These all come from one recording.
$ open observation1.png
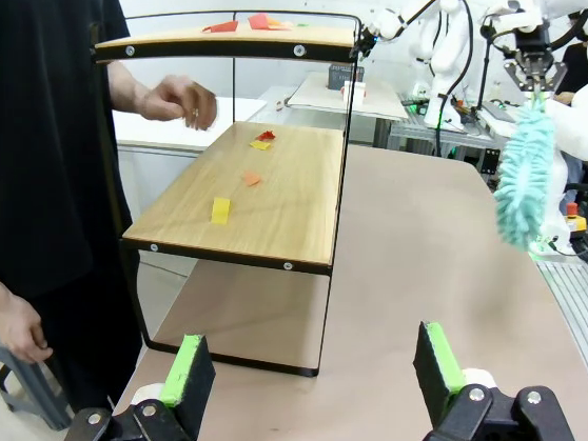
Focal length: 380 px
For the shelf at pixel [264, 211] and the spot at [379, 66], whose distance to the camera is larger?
spot at [379, 66]
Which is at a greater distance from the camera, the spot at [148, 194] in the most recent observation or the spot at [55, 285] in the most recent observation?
spot at [148, 194] in the most recent observation
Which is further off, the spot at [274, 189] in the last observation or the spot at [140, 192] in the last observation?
spot at [140, 192] in the last observation
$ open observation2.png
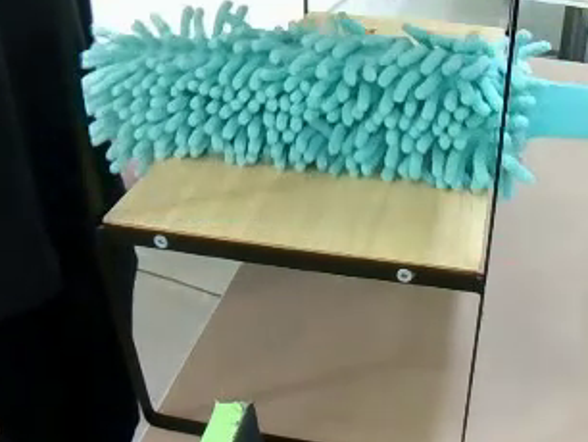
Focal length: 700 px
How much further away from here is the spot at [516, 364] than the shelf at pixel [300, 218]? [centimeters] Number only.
12.1
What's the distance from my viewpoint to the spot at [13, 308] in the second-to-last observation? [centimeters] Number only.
42.2
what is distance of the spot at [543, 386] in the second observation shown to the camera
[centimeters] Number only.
46.1
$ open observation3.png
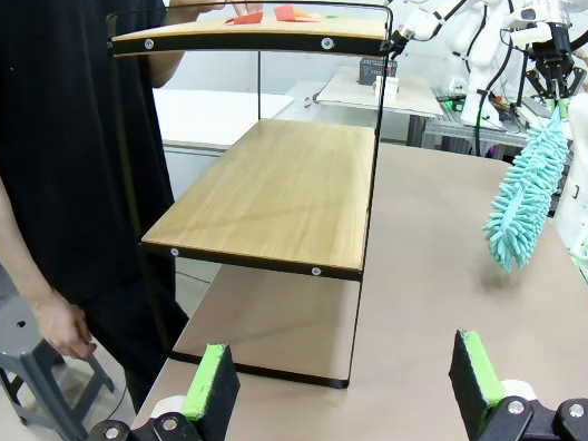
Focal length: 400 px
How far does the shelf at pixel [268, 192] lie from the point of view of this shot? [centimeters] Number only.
43.8
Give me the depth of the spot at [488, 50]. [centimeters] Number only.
161.7
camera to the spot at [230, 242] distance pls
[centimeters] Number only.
35.1
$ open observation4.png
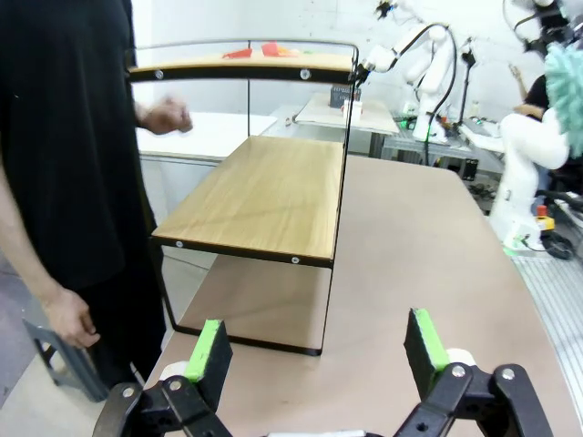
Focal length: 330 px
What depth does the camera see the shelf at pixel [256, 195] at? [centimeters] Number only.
43.5
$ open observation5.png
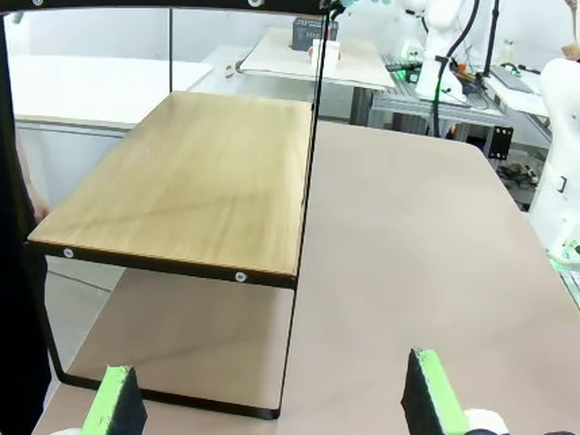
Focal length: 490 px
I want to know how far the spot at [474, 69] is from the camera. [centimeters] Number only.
234.7
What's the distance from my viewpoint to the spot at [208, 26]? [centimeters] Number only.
328.3
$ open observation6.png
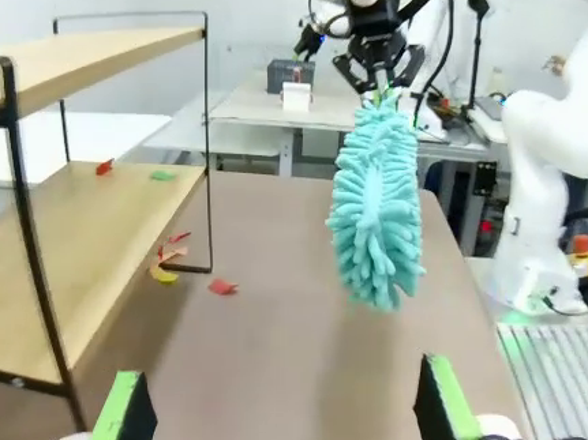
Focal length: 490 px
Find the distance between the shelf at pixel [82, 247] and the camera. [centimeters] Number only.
43.3
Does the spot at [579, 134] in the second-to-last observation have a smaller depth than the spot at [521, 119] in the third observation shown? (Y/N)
Y
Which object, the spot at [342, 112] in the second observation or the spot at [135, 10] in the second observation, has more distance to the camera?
spot at [135, 10] in the second observation
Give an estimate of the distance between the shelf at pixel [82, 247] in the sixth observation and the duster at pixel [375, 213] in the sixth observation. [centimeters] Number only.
27.1
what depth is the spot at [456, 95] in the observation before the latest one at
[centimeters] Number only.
188.6
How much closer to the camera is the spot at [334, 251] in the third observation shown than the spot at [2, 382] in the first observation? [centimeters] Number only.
67.5
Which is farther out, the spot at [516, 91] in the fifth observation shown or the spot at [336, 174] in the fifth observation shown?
spot at [516, 91] in the fifth observation shown
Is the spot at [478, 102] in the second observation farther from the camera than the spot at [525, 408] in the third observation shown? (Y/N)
Y
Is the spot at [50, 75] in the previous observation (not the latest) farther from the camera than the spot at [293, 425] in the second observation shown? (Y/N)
Y
